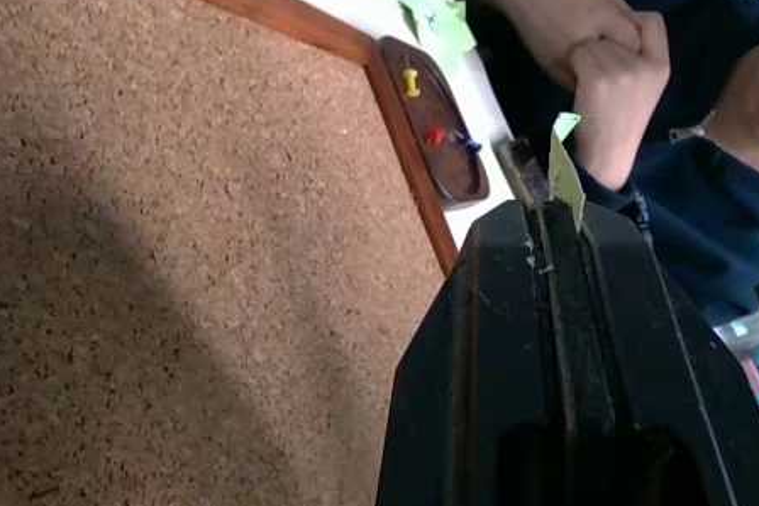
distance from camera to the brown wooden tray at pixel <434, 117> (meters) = 0.364
